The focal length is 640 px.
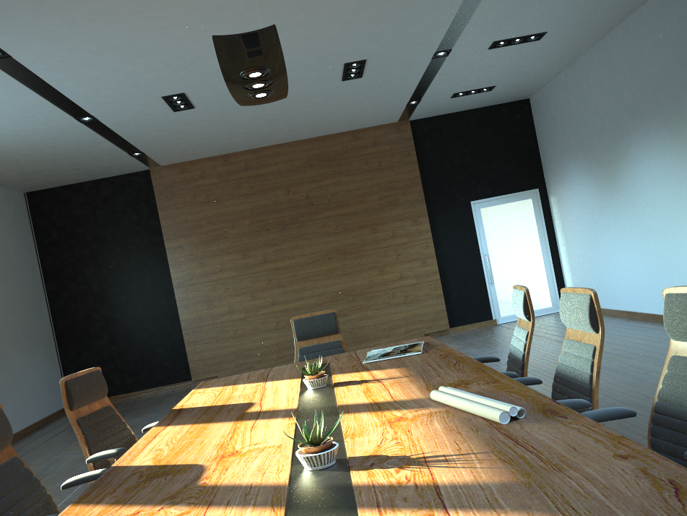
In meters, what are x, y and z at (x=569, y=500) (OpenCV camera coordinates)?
(0.52, 0.56, 1.46)

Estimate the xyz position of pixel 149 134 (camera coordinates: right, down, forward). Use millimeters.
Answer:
(-2598, -1653, 8623)

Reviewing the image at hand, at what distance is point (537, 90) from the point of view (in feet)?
35.0

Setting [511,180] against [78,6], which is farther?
[511,180]

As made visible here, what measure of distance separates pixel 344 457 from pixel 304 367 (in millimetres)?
2399

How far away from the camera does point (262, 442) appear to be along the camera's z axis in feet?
8.45

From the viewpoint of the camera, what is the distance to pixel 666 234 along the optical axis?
302 inches

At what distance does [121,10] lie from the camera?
500 centimetres

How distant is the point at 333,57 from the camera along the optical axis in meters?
7.04

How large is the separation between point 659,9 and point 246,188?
645cm

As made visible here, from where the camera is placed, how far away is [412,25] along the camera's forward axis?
6.56m

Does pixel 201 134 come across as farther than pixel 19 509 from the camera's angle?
Yes

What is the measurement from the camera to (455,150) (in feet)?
36.2

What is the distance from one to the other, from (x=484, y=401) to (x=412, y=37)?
5.39 m

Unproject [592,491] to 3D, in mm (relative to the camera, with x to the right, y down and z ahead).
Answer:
(587, 549, 1488)

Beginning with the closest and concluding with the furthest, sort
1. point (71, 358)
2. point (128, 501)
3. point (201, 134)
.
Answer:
point (128, 501) < point (201, 134) < point (71, 358)

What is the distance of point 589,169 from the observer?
9.36 m

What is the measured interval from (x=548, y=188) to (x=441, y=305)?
2719 mm

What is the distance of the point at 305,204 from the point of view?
10.8 meters

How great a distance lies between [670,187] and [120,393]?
874 centimetres

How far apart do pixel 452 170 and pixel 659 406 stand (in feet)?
29.1

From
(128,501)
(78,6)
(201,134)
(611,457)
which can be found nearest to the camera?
(611,457)

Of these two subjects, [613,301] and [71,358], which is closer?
[613,301]
